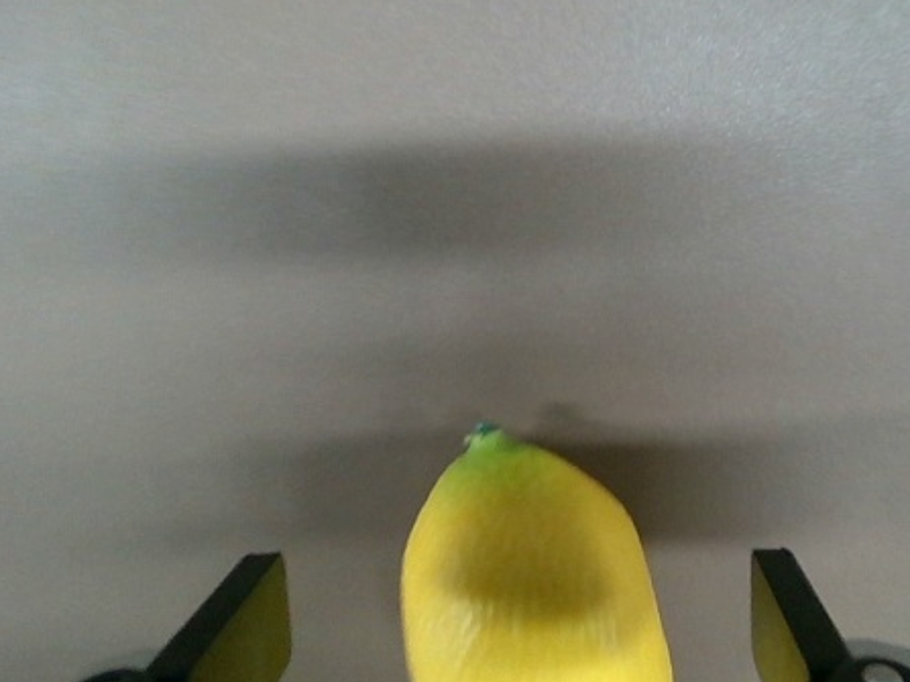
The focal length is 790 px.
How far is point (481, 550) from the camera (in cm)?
17.0
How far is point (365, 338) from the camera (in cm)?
21.1
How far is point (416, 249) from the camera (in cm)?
20.5
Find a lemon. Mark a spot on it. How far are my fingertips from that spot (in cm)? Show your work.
Where the fingertips would meet: at (521, 560), depth ≈ 16.4 cm
Lemon: at (538, 658), depth ≈ 15.8 cm
Ahead = object depth - fingertip depth = 15.8 - 16.4 = -0.6 cm
Right of the fingertips ≈ 0.4 cm
Down from the fingertips ≈ 1.8 cm
Straight-line distance = sqrt(ahead^2 + right^2 + down^2) = sqrt((-0.6)^2 + 0.4^2 + 1.8^2) = 1.9 cm
